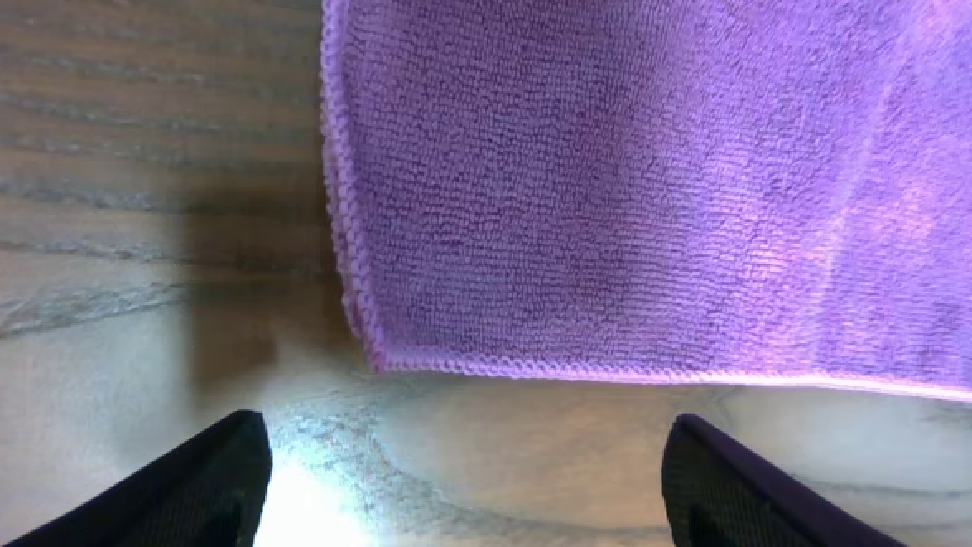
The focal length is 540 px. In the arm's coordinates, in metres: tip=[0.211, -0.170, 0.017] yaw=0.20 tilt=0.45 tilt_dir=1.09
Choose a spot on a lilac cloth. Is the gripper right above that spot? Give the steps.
Lilac cloth: pixel (658, 135)
Going straight down, the gripper lands at: (420, 384)
Error right in the picture ~ 0.058 m
Error up in the picture ~ 0.058 m
Picture right, in the arm's axes = (cos(yaw), sin(yaw)) = (cos(0.20), sin(0.20)) = (0.980, 0.199)
Picture up, in the arm's axes = (-sin(yaw), cos(yaw)) = (-0.199, 0.980)
Move = error right * picture right + error up * picture up = 0.058 * (0.980, 0.199) + 0.058 * (-0.199, 0.980) = (0.045, 0.068) m
Target = tip + move = (0.211, -0.170) + (0.045, 0.068) = (0.256, -0.102) m
Distance to move = sqrt(0.045**2 + 0.068**2) = 0.082 m
Lined up (within 0.02 m)? 0.082 >= 0.02, so no
